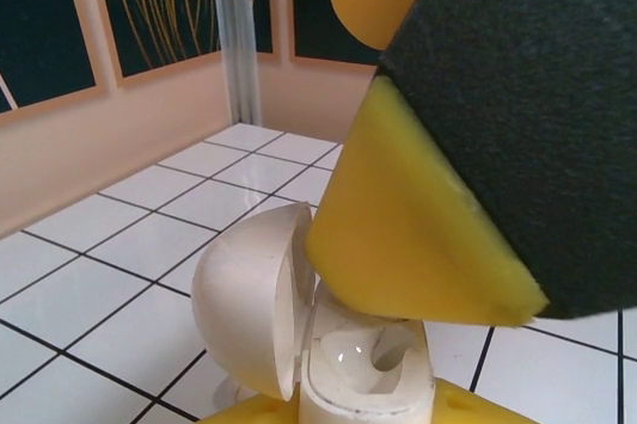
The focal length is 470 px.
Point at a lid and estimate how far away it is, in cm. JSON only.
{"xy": [253, 277], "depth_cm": 6.6}
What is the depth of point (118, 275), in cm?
45.5
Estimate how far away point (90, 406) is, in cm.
33.0
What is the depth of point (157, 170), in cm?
65.6
